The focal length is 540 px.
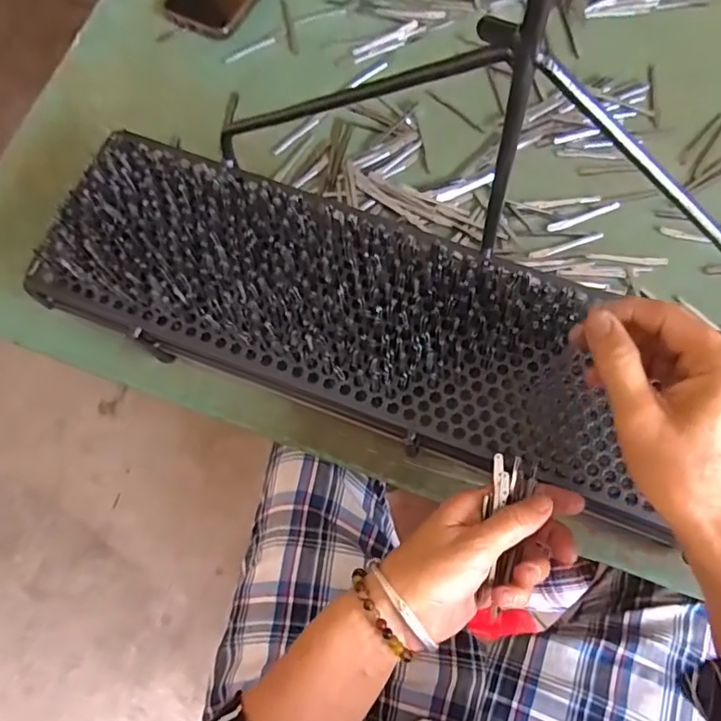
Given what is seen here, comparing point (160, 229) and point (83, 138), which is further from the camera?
point (83, 138)

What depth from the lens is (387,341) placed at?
0.369m

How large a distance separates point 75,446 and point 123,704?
1.639ft

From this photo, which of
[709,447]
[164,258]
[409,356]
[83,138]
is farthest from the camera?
[83,138]

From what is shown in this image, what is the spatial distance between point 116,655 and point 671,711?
948 mm

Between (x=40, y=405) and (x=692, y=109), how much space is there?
1223 mm

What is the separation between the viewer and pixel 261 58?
0.576m

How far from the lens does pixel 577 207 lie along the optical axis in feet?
1.554

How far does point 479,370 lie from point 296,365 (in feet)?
0.411

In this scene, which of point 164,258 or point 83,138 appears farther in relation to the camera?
point 83,138

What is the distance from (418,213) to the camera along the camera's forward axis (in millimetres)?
485

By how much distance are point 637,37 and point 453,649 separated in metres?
0.589

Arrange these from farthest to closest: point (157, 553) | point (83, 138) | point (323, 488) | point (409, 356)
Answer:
point (157, 553), point (83, 138), point (323, 488), point (409, 356)

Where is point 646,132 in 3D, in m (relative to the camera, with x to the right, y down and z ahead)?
(0.266, -0.207, 0.502)

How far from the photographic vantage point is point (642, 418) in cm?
24.4

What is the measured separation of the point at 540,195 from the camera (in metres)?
0.482

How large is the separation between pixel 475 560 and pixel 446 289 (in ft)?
0.614

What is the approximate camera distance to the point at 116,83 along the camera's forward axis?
1.887 ft

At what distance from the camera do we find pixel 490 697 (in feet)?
1.276

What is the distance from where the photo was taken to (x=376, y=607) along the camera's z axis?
0.274 m

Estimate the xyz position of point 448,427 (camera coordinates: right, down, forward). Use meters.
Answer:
(0.060, 0.046, 0.350)

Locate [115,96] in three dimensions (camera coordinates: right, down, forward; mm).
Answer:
(-226, -242, 570)

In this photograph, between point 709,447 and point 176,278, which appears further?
point 176,278
